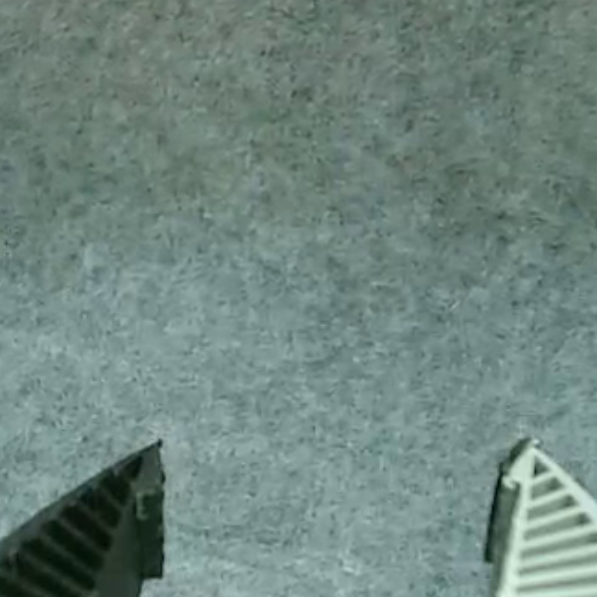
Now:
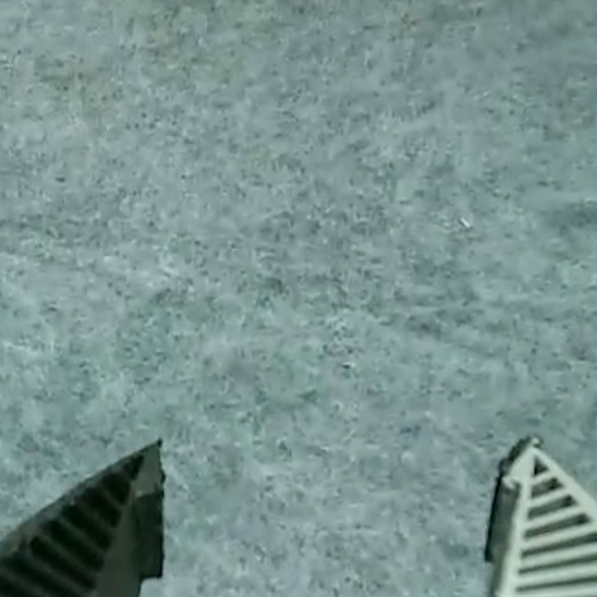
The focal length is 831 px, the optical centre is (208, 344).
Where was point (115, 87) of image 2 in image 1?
[284, 401]
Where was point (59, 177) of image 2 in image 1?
[249, 488]
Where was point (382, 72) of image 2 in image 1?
[515, 381]
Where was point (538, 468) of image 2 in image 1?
on the gripper
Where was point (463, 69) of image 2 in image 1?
[587, 376]
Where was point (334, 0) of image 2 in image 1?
[468, 308]
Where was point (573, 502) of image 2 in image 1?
on the gripper
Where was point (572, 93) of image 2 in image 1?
out of view
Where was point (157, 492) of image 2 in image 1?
on the gripper
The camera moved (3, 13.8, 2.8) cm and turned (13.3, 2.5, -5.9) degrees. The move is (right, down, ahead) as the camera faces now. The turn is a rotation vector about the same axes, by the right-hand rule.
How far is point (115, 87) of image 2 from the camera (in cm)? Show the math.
In image 1: (284, 401)
Lens distortion: small
With the camera's turn undone = (284, 401) rotated by (-13.3, -2.5, 5.9) degrees = (233, 607)
Disparity in y = 607 − 87 = 520 px
Pixels from centre = 607 − 344 = 263 px
Depth = (focal length × move down − pixels from centre × move ahead) ÷ disparity = (831 × 13.8 − 263 × 2.8) ÷ 520 = (11467.8 − 736.4) ÷ 520 = 10731.4 ÷ 520 = 20.6 cm
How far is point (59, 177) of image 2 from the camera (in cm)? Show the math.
In image 1: (249, 488)
Lens distortion: small
With the camera's turn undone = (249, 488) rotated by (-13.3, -2.5, 5.9) degrees = (188, 700)
Disparity in y = 700 − 177 = 523 px
Pixels from centre = 700 − 344 = 356 px
Depth = (focal length × move down − pixels from centre × move ahead) ÷ disparity = (831 × 13.8 − 356 × 2.8) ÷ 523 = (11467.8 − 996.8) ÷ 523 = 10471 ÷ 523 = 20.0 cm
